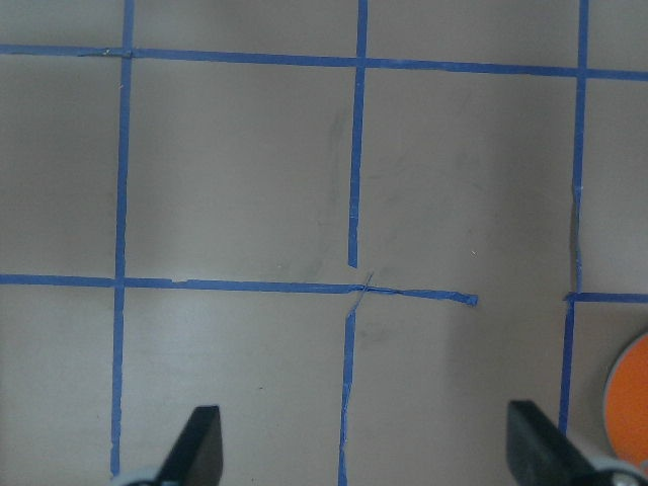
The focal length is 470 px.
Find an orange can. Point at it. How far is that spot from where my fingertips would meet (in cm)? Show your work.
Where the fingertips would meet: at (361, 414), depth ≈ 16.0 cm
Orange can: at (633, 405), depth ≈ 48.7 cm
Ahead = object depth − fingertip depth = 48.7 − 16.0 = 32.7 cm
Right of the fingertips ≈ 30.9 cm
Down from the fingertips ≈ 11.0 cm
Straight-line distance = √(ahead² + right² + down²) = √(32.7² + 30.9² + 11.0²) = 46.3 cm
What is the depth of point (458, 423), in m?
0.508
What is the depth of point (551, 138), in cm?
50.0
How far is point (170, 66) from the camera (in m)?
0.486
